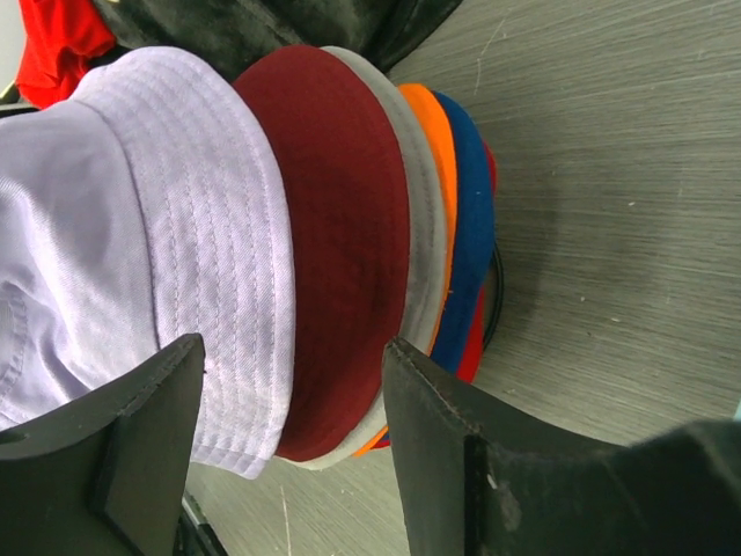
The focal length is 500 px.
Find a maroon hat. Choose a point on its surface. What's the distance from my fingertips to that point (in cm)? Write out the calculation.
Where the fingertips would meet: at (289, 345), depth ≈ 14.9 cm
Maroon hat: at (314, 104), depth ≈ 23.7 cm
Ahead = object depth − fingertip depth = 23.7 − 14.9 = 8.8 cm
Right of the fingertips ≈ 1.0 cm
Down from the fingertips ≈ -10.3 cm
Distance = √(ahead² + right² + down²) = √(8.8² + 1.0² + (-10.3)²) = 13.6 cm
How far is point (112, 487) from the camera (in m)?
0.078
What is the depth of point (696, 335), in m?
0.237
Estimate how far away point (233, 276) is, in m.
0.186
